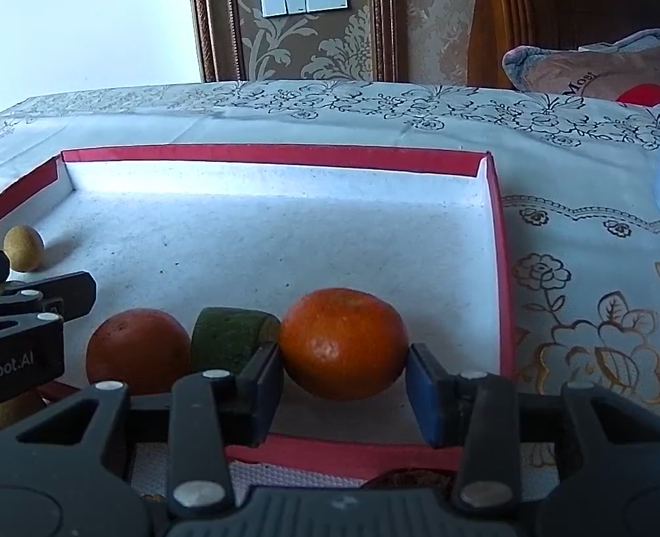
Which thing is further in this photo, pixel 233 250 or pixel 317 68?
pixel 317 68

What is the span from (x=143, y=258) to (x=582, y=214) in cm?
26.6

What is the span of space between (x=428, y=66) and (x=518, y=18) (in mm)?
251

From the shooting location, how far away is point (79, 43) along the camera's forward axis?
0.783 meters

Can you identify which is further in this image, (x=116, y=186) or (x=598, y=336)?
(x=116, y=186)

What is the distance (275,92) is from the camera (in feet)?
1.751

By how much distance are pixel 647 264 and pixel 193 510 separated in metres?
0.257

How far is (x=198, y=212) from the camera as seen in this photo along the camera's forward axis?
30.5 centimetres

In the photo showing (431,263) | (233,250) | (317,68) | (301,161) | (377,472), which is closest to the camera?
(377,472)

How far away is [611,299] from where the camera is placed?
21.1 cm

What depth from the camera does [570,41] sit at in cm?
103.8

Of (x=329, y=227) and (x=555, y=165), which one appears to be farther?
(x=555, y=165)

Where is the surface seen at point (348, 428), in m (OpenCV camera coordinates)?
(0.007, 0.058, 0.170)

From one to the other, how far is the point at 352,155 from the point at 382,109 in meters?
0.195

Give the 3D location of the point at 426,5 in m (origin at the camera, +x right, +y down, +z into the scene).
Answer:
(0.223, -0.605, 1.001)

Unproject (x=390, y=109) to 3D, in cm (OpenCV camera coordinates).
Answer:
(5.9, -15.4, 45.7)

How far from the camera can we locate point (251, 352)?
0.161m

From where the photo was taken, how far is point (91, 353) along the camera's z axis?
16.7cm

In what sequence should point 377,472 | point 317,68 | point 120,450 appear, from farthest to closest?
point 317,68, point 377,472, point 120,450

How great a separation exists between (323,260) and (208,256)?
0.213 ft

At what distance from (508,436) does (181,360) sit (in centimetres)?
12.8

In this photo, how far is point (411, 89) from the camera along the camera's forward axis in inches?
20.10

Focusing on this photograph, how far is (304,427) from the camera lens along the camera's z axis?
0.171 m
